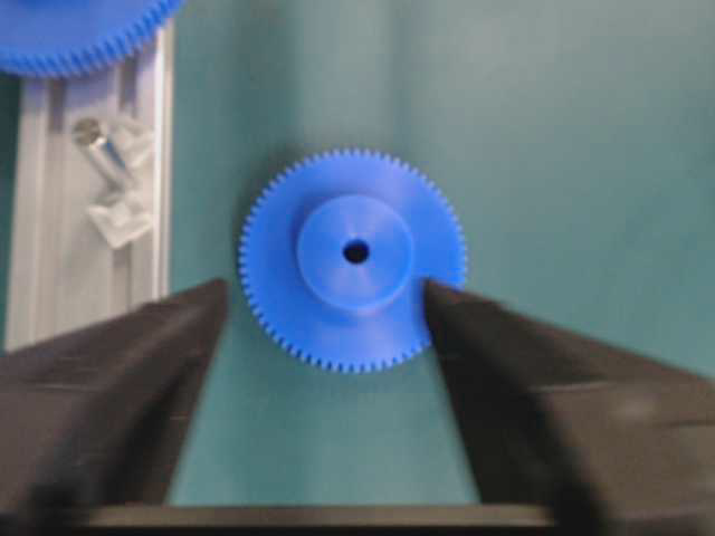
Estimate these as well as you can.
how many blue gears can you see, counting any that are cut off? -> two, one partly cut off
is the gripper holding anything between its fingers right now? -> no, it's not holding anything
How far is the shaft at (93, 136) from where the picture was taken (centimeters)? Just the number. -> 26.7
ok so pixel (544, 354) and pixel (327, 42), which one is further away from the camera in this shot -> pixel (327, 42)
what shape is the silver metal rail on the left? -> it's a long, straight bar with grooves running along it.
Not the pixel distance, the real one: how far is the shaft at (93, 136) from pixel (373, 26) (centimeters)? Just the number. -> 16.2
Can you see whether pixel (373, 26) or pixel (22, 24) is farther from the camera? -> pixel (373, 26)
